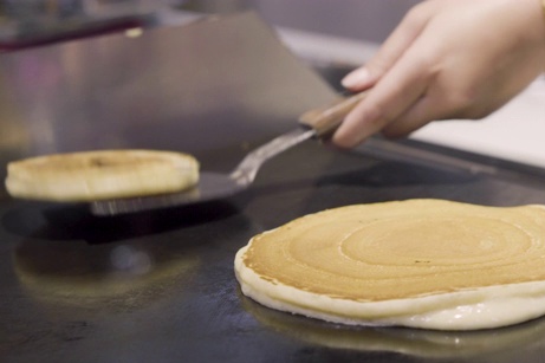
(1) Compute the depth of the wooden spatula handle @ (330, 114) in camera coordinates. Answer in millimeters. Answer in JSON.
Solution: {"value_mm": 824}
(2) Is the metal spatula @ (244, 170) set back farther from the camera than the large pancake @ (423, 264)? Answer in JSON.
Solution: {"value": true}
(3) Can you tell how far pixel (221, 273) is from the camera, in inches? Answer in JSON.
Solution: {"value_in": 28}
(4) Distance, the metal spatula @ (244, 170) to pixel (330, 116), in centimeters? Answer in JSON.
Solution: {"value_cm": 5}
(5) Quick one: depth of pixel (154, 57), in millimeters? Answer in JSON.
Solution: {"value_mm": 900}
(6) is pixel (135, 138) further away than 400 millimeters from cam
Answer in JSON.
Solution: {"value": true}
